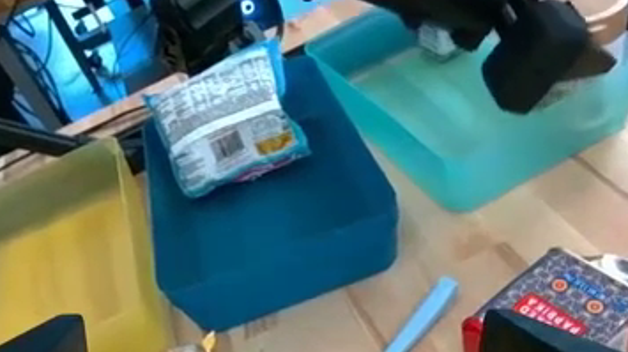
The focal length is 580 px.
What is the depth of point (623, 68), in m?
0.420
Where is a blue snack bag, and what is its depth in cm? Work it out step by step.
Location: (232, 135)
Opposite edges: (166, 145), (278, 102)
Apparent span = √((278 − 166)² + (145 − 102)²) = 120 px
True span ≈ 11.4 cm
Distance = focal length × true span ÷ apparent span = 580 × 11.4 ÷ 120 = 55.1 cm
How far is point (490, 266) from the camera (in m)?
0.417
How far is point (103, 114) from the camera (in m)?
0.758
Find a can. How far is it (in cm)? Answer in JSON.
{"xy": [561, 292], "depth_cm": 33.5}
